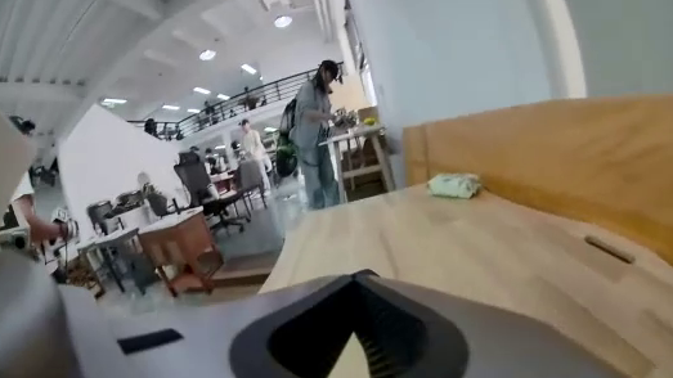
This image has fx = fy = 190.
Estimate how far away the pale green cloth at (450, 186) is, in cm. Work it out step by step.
True span ≈ 17.9 cm
Edges: (427, 186), (480, 186)
Span in the image = 480 - 427 = 53 px
Depth = focal length · true span / span in the image = 190 · 17.9 / 53 = 64.2 cm
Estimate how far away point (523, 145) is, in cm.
42.9
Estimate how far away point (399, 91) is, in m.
1.527
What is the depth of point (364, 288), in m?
0.093
